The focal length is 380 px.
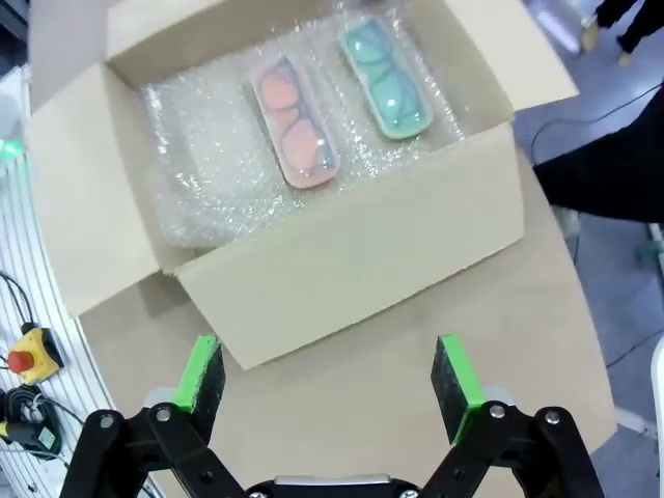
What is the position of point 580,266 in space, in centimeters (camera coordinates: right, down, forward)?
(96.5, 4.0, 123.8)

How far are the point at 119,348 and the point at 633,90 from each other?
227.0 centimetres

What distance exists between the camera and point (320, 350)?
15.68 inches

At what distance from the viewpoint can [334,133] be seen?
0.41 meters

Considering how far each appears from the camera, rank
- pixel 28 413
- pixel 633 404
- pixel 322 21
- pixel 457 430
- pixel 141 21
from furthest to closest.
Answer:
1. pixel 633 404
2. pixel 28 413
3. pixel 322 21
4. pixel 141 21
5. pixel 457 430

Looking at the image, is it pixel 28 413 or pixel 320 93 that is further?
pixel 28 413

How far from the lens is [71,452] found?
0.52 m

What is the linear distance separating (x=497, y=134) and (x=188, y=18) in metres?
0.34

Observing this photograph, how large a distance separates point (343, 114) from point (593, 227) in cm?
134.3

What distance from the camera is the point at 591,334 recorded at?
0.41 metres

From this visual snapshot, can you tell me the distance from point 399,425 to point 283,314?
0.627 ft

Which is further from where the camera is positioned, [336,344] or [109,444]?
[336,344]

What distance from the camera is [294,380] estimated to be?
1.297 ft

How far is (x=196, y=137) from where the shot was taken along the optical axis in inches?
15.93

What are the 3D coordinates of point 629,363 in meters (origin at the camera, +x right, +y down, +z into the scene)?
(1.282, 0.467, 1.206)

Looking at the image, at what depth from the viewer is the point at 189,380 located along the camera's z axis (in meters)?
0.11

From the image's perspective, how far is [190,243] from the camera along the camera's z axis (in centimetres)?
34.2

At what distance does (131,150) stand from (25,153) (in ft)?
1.64

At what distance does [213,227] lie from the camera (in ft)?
1.21

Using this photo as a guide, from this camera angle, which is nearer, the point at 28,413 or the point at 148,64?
the point at 148,64

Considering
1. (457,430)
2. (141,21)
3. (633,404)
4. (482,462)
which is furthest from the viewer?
(633,404)

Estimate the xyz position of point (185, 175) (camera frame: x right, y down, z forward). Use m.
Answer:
(-0.168, -0.091, 0.398)

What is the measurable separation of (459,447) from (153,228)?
309 mm
